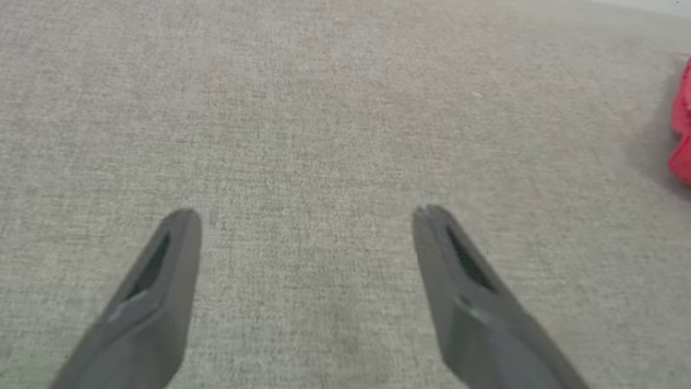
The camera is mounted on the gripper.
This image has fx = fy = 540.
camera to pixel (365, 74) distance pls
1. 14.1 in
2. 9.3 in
2
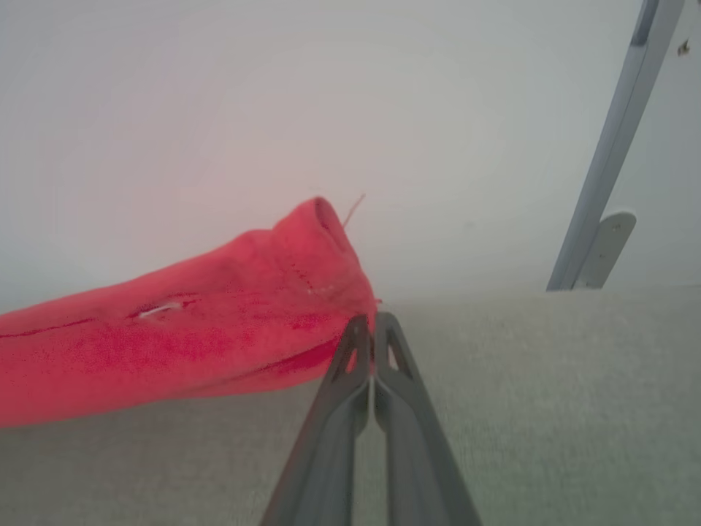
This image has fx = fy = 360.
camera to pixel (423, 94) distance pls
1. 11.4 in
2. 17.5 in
1
